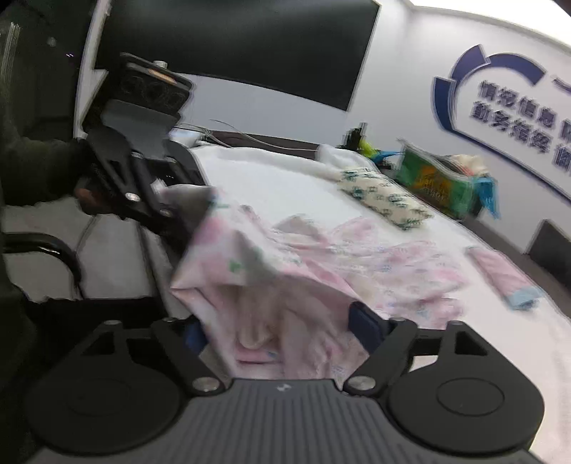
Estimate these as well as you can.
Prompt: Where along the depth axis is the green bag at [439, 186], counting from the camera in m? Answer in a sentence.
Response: I'd say 0.7 metres.

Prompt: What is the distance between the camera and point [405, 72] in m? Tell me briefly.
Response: Maybe 2.5 metres.

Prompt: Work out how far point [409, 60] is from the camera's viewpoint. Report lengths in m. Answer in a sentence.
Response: Its depth is about 2.4 metres.

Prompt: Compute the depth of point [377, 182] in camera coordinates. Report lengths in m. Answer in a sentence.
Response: Point [377, 182] sits about 0.5 metres away.

